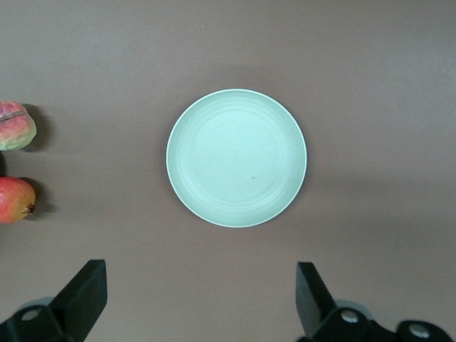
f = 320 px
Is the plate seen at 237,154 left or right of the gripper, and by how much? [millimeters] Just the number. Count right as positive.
+34
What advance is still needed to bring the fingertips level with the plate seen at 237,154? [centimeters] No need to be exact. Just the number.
38
